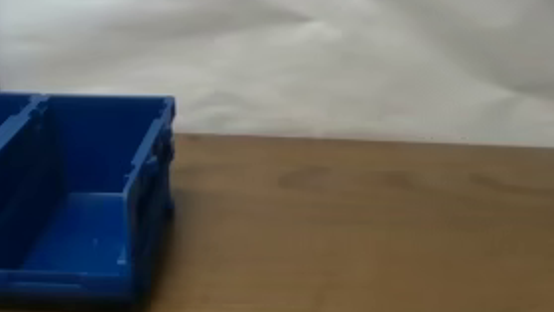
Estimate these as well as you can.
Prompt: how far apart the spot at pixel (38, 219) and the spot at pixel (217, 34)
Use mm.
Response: 225 millimeters.

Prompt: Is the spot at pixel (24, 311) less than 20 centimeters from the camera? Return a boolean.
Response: False

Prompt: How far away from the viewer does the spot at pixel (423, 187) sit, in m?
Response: 0.528 meters.

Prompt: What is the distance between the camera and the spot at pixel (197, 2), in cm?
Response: 56.1 centimeters.

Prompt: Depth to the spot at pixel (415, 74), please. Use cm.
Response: 57.7 centimeters.

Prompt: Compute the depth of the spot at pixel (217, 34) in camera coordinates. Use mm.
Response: 571 millimeters.

